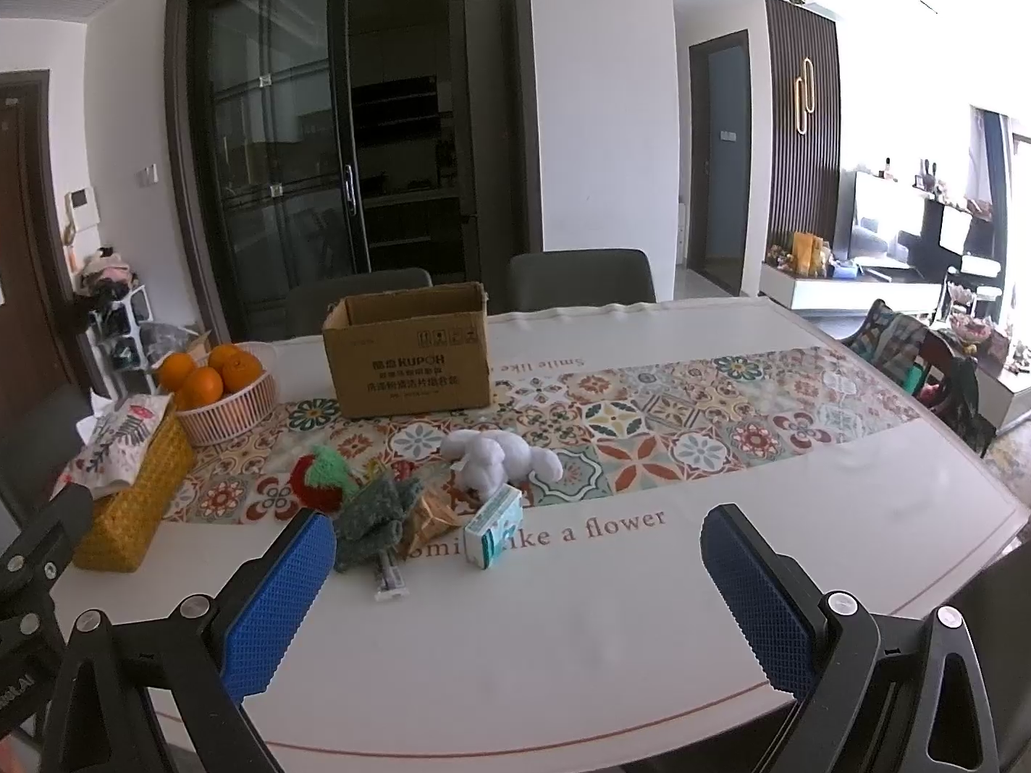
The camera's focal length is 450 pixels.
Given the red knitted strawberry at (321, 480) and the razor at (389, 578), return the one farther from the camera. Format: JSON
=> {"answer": "red knitted strawberry"}
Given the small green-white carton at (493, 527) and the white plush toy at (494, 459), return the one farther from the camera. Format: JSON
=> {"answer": "white plush toy"}
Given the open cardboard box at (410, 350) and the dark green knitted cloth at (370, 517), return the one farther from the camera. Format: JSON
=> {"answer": "open cardboard box"}
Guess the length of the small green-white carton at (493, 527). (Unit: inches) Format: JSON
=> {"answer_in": 3.4}
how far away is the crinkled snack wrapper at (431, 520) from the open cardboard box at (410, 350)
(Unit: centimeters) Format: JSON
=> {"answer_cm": 25.4}
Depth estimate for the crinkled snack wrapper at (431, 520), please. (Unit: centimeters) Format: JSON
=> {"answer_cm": 43.3}
